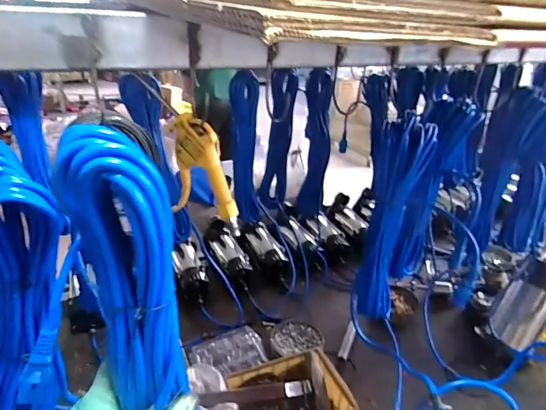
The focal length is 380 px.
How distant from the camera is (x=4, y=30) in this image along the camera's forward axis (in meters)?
0.34

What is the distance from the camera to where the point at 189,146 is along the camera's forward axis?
43.2cm

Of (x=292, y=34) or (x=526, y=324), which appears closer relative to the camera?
(x=292, y=34)

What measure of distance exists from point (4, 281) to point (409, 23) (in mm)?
415

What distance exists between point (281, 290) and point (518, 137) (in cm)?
77.7

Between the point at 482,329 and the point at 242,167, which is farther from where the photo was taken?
the point at 482,329

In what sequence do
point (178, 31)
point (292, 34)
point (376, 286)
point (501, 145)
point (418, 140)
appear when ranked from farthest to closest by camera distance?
point (501, 145) → point (376, 286) → point (418, 140) → point (178, 31) → point (292, 34)

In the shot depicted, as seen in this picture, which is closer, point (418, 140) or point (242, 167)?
point (418, 140)

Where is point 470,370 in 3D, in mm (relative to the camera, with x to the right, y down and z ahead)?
(519, 434, 993)

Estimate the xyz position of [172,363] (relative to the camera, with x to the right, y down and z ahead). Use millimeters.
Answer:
(-81, 128, 306)

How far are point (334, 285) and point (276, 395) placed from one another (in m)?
0.46

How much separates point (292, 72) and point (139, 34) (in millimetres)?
482

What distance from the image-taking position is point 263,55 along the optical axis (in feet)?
1.49

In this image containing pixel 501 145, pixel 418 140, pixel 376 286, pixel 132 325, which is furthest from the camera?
pixel 501 145

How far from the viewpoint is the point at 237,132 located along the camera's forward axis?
81.0 cm

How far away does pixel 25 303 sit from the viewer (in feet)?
1.27

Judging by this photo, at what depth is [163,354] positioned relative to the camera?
0.976ft

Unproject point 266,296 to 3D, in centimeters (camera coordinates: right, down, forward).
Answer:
(-2.0, 30.0, 123.8)

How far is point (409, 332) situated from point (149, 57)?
1024 millimetres

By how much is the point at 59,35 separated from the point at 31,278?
0.780 ft

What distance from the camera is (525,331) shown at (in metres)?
0.93

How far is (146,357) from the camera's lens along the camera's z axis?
293 mm

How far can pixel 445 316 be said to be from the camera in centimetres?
111.6
